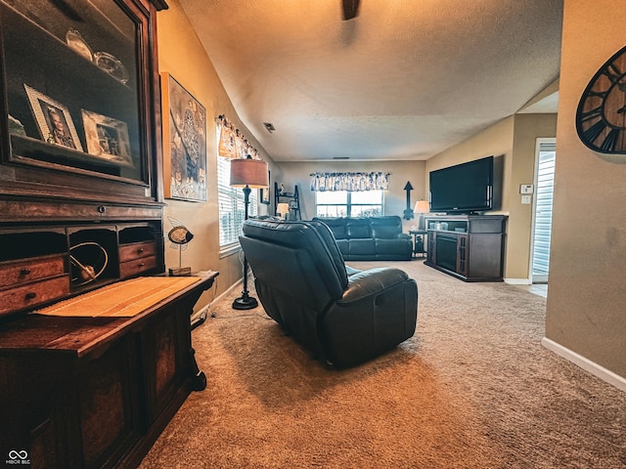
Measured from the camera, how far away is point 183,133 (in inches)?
80.0

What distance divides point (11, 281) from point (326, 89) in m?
3.11

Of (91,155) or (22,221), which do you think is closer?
(22,221)

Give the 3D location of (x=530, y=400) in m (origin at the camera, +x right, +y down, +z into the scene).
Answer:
(1.09, 0.83, 1.31)

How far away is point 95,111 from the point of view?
40.7 inches

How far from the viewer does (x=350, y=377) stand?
4.91ft

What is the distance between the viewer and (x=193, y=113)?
7.16ft

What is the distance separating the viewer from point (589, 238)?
157 cm

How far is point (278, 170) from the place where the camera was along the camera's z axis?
663 cm

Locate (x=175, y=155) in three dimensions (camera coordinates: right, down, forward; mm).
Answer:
(-1015, -581, 1922)

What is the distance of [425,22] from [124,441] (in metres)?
3.15

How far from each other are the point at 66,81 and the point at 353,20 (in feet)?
6.75

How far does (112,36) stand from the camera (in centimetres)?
112

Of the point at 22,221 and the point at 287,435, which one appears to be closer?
the point at 22,221

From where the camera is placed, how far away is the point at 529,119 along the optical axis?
3.46 meters

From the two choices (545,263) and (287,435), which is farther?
(545,263)

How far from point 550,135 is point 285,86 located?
3510mm

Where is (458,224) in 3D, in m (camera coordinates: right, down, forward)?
(2.29, -0.16, 4.10)

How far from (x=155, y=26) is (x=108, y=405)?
1707 millimetres

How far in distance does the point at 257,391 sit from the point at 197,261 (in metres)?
1.30

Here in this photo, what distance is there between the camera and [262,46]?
2342 mm

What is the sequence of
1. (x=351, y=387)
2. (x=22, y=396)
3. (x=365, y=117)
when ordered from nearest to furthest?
(x=22, y=396), (x=351, y=387), (x=365, y=117)

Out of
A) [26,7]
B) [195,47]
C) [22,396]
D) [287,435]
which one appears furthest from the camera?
[195,47]
